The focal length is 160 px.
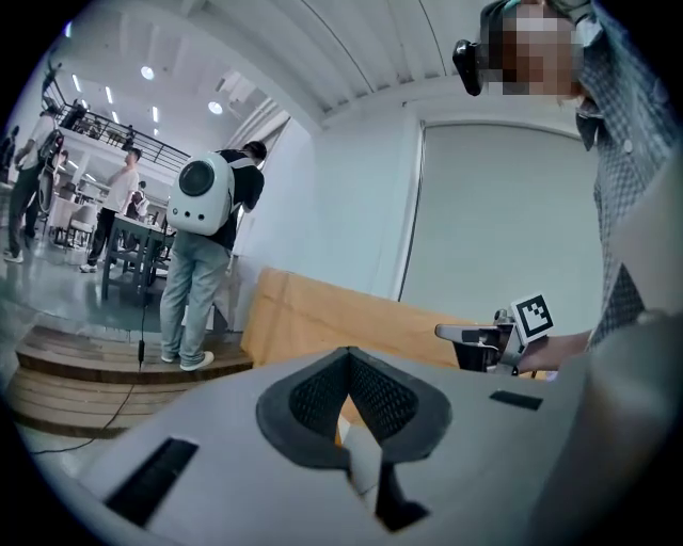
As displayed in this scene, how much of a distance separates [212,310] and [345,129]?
2.48 m

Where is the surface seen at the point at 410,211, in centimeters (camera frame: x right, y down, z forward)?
(41.6, -36.7, 93.7)

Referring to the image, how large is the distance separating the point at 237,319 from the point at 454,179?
2112 mm

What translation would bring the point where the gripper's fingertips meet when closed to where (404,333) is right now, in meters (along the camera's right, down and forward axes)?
(0.276, 0.243, 0.588)

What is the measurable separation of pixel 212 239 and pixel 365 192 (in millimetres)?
1010

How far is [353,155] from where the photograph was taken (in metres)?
1.19

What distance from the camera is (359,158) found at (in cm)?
114.8

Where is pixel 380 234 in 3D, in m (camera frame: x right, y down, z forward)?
(0.214, -0.211, 0.920)

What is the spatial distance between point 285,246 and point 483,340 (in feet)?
4.73

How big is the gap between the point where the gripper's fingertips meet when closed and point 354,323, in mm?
767

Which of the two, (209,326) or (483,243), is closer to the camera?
(483,243)

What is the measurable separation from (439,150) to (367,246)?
99.1 cm

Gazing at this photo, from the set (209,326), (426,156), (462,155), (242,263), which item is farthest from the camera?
(242,263)

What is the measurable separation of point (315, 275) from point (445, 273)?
2.755 ft

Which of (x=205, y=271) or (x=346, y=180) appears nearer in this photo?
(x=205, y=271)

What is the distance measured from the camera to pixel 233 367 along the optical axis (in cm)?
97.0

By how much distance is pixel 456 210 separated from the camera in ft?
2.85

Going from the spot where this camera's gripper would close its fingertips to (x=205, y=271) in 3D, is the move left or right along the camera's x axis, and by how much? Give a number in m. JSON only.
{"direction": "left", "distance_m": 0.828}

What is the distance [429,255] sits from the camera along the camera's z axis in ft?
3.01

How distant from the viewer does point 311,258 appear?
1178mm

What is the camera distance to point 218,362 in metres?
0.92

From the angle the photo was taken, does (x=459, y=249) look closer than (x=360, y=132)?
Yes

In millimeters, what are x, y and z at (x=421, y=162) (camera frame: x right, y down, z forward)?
(593, -830, 1039)

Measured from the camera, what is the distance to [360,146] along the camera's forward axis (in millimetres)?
1172

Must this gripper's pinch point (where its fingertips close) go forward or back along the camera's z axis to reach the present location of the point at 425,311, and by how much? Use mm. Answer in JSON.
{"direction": "forward", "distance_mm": 570}

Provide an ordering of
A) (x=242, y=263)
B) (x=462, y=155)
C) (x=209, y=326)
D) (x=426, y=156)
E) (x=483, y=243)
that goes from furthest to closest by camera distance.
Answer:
1. (x=242, y=263)
2. (x=209, y=326)
3. (x=426, y=156)
4. (x=462, y=155)
5. (x=483, y=243)

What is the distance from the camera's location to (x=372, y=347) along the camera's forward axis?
0.76 metres
